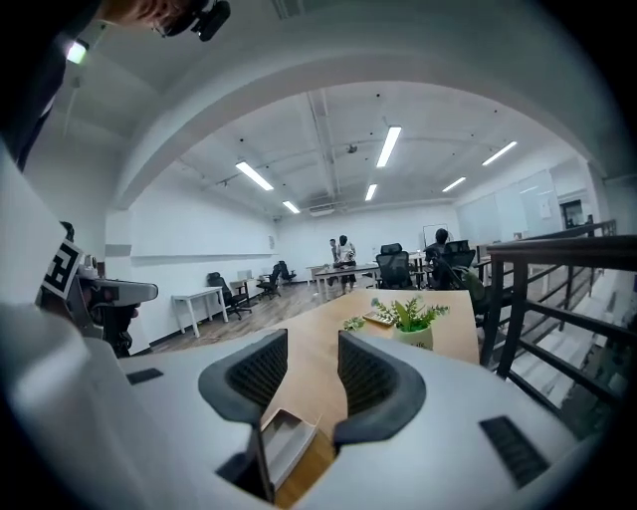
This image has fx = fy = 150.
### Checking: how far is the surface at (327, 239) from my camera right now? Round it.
586 centimeters.

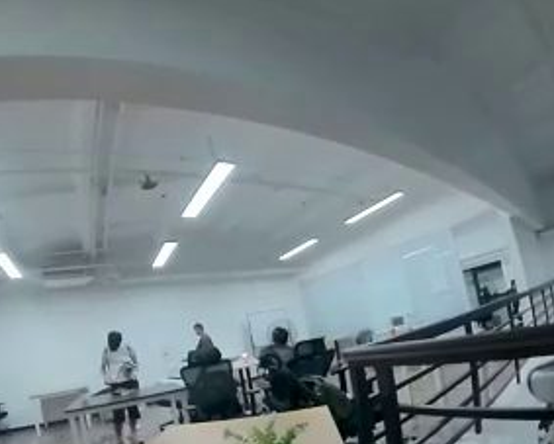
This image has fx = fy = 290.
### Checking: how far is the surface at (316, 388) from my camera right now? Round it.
187 centimeters.

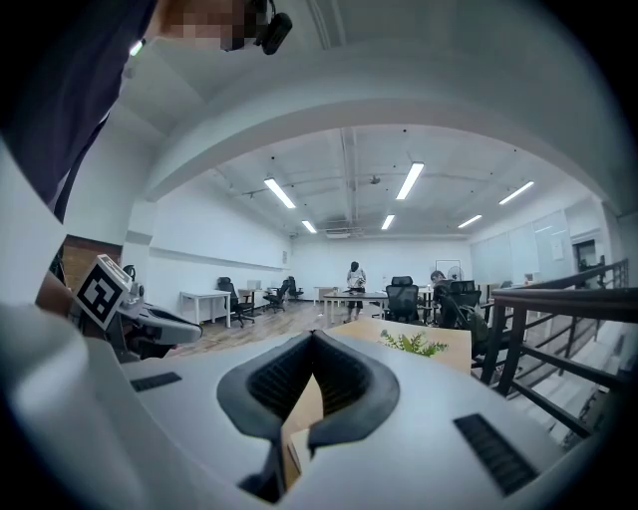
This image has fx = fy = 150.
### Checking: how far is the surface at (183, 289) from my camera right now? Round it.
230 centimeters.

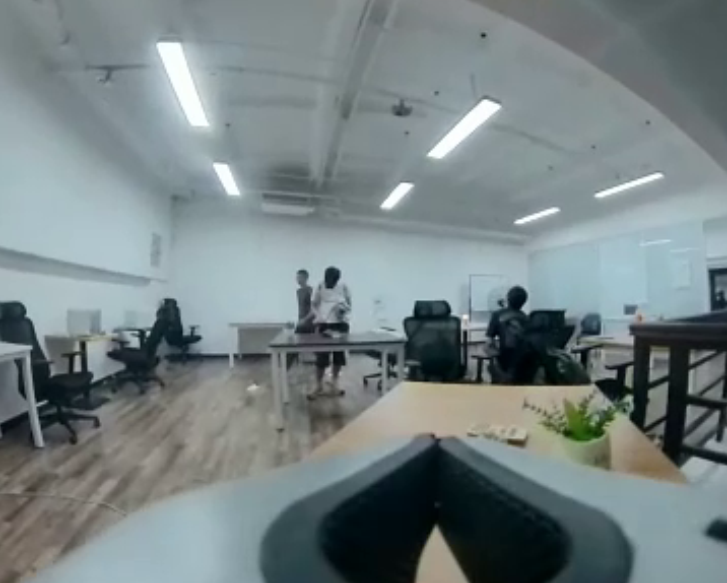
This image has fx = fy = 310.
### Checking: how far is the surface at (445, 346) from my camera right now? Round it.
246 centimeters.

